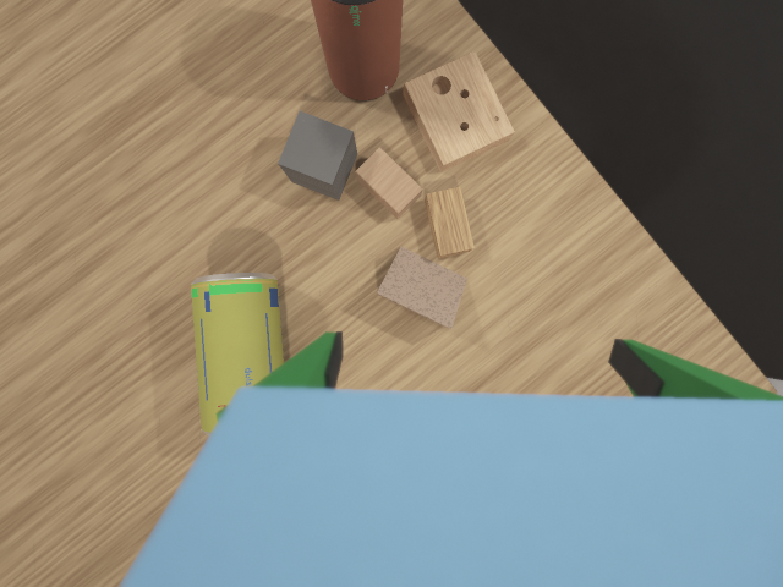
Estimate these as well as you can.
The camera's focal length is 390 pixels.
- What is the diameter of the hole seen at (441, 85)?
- Approximately 1.7 cm
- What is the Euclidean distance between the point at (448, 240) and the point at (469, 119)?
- Approximately 11.0 cm
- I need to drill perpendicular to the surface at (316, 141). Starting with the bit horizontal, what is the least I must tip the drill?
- Approximately 90°
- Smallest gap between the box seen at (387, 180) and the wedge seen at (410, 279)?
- Approximately 2.5 cm
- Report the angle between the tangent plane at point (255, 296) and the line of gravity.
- Approximately 46°
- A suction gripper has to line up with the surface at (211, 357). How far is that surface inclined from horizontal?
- Approximately 20°
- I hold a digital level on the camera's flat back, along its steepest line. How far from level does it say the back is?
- Approximately 2°
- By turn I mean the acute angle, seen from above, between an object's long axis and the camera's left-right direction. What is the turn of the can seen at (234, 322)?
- Approximately 85°
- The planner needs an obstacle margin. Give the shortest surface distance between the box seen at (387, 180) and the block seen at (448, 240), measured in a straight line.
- Approximately 0.5 cm
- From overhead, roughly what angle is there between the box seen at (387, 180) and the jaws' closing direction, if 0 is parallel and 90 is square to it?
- Approximately 43°
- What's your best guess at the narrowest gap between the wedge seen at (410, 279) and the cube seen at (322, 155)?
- Approximately 7.1 cm
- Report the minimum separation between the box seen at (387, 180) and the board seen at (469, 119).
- Approximately 2.9 cm
